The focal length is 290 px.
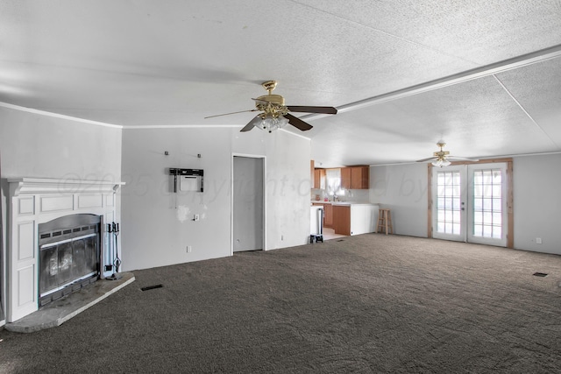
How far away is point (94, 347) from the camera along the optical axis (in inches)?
103

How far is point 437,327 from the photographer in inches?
118

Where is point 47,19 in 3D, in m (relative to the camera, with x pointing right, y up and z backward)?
(-1.37, 0.98, -1.71)

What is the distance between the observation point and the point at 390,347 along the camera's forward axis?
262cm

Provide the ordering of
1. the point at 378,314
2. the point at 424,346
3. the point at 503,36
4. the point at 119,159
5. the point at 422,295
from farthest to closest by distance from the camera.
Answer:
the point at 119,159
the point at 422,295
the point at 378,314
the point at 424,346
the point at 503,36

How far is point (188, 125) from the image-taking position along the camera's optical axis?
5.53 metres

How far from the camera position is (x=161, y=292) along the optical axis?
156 inches

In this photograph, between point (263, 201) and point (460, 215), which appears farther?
point (460, 215)

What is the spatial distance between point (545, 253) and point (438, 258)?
289 cm

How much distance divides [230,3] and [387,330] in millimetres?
3107

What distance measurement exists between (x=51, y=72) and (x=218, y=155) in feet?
11.4

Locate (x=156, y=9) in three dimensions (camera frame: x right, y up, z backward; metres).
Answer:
(-0.72, 1.04, -1.70)

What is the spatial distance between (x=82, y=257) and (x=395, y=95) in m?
4.75

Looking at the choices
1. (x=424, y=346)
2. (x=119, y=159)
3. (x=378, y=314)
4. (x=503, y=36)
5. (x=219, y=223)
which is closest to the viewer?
(x=503, y=36)

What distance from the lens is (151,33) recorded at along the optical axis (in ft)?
6.44

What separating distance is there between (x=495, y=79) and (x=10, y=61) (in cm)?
427

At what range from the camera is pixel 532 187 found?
6.99 meters

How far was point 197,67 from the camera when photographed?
2617mm

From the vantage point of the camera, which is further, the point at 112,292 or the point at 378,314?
the point at 112,292

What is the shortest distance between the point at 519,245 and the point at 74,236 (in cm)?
928

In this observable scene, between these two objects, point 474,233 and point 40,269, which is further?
point 474,233

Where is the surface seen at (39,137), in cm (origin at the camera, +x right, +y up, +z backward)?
(-304, 62, -368)

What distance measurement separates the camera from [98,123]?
4.60 meters
